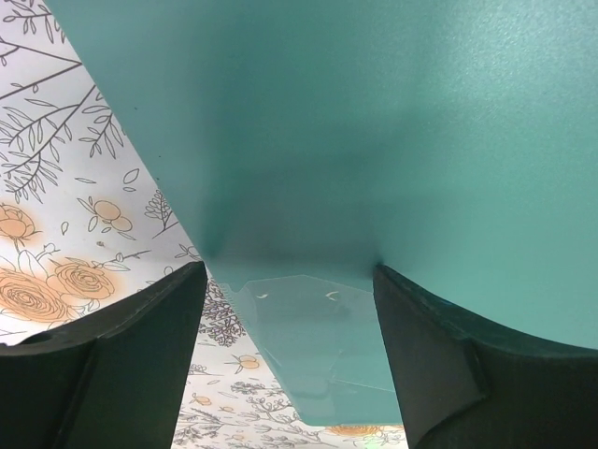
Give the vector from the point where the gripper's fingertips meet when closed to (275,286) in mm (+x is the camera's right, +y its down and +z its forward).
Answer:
(-6, 8, 13)

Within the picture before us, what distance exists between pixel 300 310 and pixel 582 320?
126 millimetres

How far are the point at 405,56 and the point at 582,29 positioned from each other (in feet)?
0.14

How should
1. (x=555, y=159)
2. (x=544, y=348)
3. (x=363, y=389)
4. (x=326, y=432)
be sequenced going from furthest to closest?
(x=326, y=432) > (x=363, y=389) > (x=555, y=159) > (x=544, y=348)

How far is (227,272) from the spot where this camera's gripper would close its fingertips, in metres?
0.03

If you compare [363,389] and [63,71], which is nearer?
[63,71]

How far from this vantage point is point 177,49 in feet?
0.33

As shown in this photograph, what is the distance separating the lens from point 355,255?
0.15 m

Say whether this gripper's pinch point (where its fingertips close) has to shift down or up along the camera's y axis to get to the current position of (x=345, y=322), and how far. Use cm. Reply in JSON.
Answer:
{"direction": "down", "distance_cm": 2.7}

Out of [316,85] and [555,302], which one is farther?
[555,302]

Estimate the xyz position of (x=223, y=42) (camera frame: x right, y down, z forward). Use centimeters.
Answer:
(-1.8, -4.9, 9.7)

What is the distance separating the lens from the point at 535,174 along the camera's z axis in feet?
0.38

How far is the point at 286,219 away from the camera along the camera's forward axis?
0.14m

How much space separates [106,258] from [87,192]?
0.04 m

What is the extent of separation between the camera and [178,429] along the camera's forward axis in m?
0.29

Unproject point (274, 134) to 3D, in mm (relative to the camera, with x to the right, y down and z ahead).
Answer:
(-5, -29, 114)

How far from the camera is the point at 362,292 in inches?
6.34

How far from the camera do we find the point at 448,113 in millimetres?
106

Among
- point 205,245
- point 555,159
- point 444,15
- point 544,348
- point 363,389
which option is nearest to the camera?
point 544,348

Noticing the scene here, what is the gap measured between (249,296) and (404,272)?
70 millimetres

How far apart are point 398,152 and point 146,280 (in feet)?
0.40

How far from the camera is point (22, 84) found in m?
0.11

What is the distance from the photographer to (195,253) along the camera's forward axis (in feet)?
0.50

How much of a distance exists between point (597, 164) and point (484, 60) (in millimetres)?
53

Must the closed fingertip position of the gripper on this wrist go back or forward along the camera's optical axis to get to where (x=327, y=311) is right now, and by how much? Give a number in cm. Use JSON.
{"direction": "forward", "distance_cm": 2.3}

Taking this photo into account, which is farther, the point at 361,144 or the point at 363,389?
the point at 363,389

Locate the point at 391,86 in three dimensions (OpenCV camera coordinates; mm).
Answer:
(28, -39, 102)
